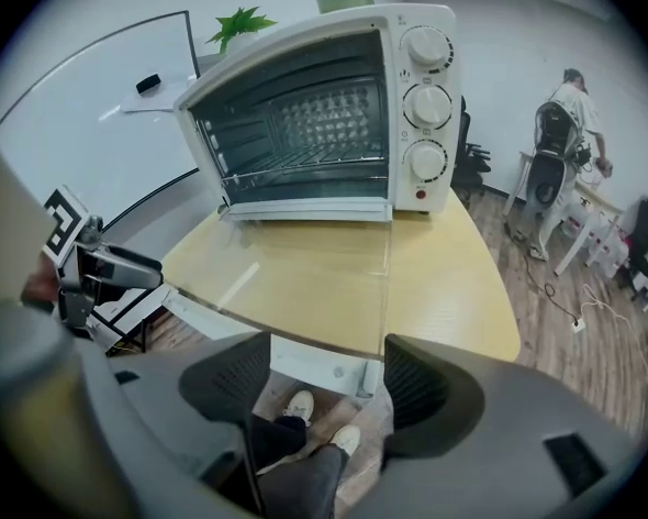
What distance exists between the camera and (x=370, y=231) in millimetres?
227

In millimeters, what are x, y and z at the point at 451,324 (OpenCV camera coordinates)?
(113, 60, 120)

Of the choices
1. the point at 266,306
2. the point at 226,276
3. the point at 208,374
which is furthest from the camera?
the point at 226,276

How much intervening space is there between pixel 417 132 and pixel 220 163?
0.347 m

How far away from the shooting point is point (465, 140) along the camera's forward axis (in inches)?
46.53

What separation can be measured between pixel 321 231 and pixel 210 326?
0.642 ft

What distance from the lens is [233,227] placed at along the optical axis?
325 millimetres

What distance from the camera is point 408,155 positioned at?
0.157 metres

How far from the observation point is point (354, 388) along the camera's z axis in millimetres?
109

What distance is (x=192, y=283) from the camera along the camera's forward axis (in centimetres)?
22.6

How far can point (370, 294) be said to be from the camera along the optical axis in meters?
0.161

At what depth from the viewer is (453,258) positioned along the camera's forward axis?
6.51 inches

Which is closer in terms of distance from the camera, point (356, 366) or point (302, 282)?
point (356, 366)

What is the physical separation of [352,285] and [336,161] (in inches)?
6.47

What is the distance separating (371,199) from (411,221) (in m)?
0.069

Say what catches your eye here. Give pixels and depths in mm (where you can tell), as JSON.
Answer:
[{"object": "white toaster oven", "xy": [319, 107], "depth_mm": 317}, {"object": "person", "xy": [583, 108]}]

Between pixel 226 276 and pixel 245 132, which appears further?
pixel 245 132

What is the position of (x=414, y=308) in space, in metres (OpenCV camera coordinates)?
(0.084, 0.047, 0.140)
